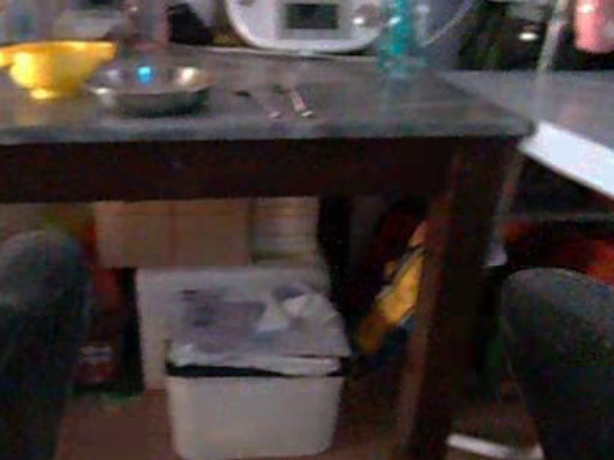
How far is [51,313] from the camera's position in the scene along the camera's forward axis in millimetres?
80

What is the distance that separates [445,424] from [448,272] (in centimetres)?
25.4

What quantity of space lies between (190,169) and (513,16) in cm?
72.7

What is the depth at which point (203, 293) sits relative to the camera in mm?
1198

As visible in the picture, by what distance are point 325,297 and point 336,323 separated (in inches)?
2.28

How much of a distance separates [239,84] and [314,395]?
0.56 metres

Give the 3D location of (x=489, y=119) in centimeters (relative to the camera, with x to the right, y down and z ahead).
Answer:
(19.9, -12.2, 72.6)

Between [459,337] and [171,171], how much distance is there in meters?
0.44

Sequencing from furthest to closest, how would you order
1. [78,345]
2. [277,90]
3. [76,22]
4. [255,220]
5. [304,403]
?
1. [255,220]
2. [304,403]
3. [76,22]
4. [277,90]
5. [78,345]

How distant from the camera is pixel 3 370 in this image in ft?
0.22

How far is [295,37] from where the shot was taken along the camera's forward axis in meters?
1.02

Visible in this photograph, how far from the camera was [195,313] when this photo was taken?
113.9cm

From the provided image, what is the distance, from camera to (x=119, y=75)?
75.3 cm

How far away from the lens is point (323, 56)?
103.4 cm

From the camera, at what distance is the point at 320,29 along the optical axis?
3.370 feet

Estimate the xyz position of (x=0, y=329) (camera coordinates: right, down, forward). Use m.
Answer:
(-0.035, 0.011, 0.070)

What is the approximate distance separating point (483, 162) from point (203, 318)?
22.96 inches

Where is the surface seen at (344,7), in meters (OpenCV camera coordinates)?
(0.058, -0.358, 1.043)

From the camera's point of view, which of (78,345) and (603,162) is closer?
(78,345)

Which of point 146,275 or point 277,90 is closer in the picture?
point 277,90

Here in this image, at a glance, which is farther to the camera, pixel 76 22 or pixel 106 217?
pixel 106 217

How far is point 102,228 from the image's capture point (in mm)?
1164

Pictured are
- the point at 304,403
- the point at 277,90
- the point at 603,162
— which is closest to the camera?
the point at 603,162
